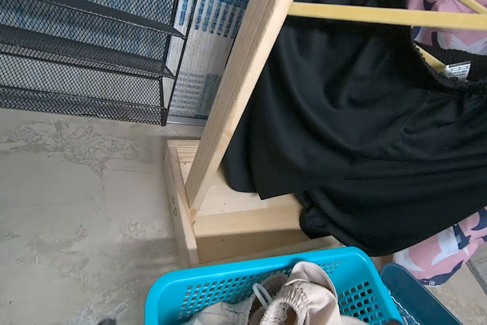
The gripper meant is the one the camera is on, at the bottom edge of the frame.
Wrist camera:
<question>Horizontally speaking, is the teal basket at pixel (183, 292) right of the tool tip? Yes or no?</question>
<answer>no</answer>
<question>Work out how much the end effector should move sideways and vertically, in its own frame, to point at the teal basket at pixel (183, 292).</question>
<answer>left 82 mm, down 190 mm</answer>
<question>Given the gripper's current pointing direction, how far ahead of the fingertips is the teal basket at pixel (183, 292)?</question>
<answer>~156 mm</answer>
